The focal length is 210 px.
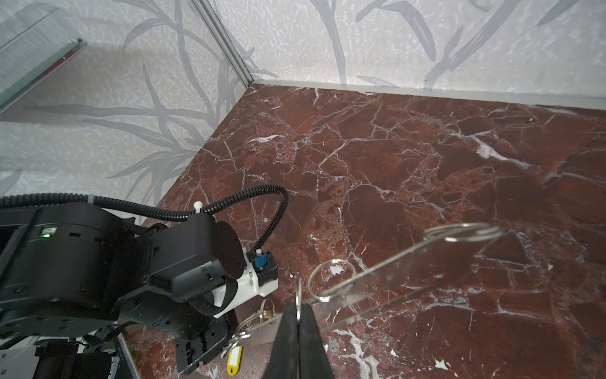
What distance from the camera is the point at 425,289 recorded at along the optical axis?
0.285 meters

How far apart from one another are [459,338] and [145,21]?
0.865 metres

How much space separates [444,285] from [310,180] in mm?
271

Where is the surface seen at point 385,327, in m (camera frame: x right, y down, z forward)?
(0.120, 0.170, 0.283)

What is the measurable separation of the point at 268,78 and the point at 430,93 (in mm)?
509

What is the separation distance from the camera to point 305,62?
596 mm

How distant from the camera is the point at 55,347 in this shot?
336mm

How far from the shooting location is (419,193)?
347mm

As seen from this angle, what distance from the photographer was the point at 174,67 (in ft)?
2.047

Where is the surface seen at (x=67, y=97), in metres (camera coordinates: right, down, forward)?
(-0.521, -0.202, 0.487)

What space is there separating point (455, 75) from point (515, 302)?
1.225 feet

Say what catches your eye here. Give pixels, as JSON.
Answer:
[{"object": "keyring", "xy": [234, 360]}]

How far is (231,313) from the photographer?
0.932ft

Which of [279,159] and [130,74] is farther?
[130,74]

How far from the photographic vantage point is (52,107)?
1.558ft

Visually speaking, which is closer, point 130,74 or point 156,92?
point 130,74

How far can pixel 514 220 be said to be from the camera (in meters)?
0.282
